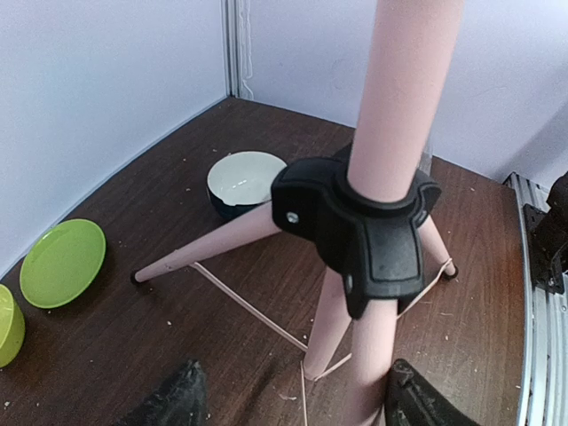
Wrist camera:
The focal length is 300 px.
Aligning the claw with the black leg hub at (355, 221) in the gripper's own frame takes 0.7 in right and 1.9 in up.
The depth of the black leg hub at (355, 221) is 3.7 in.
